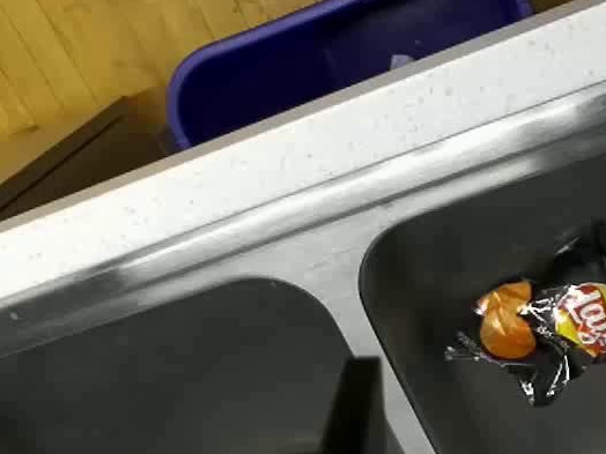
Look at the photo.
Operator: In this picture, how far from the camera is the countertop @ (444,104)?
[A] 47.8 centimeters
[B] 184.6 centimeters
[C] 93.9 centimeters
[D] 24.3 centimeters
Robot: A
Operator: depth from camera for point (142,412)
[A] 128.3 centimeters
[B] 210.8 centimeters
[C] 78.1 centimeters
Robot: C
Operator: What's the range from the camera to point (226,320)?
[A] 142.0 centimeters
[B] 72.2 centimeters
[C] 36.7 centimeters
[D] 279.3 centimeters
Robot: B
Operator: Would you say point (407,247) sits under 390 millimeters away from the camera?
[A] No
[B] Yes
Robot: A
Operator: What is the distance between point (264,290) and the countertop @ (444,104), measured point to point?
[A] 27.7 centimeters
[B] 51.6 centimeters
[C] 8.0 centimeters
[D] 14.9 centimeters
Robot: A
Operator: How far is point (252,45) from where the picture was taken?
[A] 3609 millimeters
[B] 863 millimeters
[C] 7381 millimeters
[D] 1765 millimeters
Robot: B
